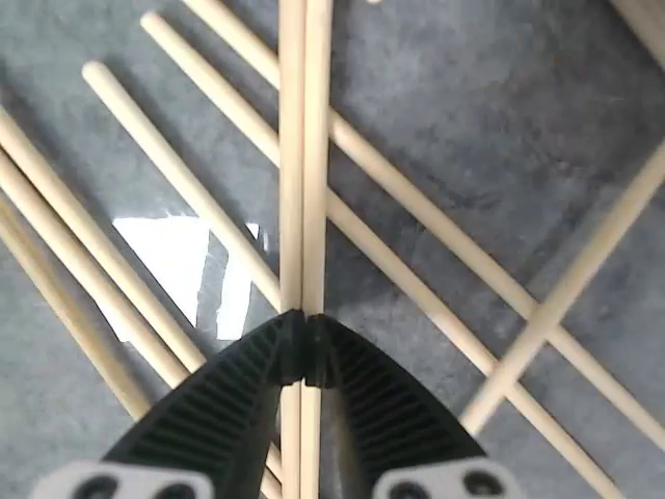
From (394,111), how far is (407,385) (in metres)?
0.064

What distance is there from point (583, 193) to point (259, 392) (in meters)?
0.094

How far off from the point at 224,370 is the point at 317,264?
0.110 feet

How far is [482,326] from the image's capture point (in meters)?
0.134

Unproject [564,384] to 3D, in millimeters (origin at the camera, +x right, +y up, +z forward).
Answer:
(66, -40, 140)

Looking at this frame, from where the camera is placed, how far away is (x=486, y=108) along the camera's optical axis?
0.114m

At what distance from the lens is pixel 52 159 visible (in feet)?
0.394

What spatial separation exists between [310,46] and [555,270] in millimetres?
86

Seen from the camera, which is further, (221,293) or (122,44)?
(221,293)

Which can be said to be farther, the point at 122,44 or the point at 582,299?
the point at 582,299

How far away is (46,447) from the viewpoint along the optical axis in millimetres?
151

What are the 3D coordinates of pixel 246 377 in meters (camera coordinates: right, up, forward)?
(-0.020, -0.027, 0.100)

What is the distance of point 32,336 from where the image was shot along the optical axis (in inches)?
5.41

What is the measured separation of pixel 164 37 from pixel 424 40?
0.196 feet

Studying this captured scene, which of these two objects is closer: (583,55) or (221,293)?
(583,55)

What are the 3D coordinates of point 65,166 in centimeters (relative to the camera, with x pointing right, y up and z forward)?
(-7.1, 2.1, 12.1)

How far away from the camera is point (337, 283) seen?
0.130m

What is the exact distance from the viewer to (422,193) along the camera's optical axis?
0.386ft

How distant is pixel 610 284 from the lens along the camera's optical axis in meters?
0.129

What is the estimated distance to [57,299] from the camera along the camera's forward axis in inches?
5.13

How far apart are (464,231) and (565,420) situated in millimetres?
71
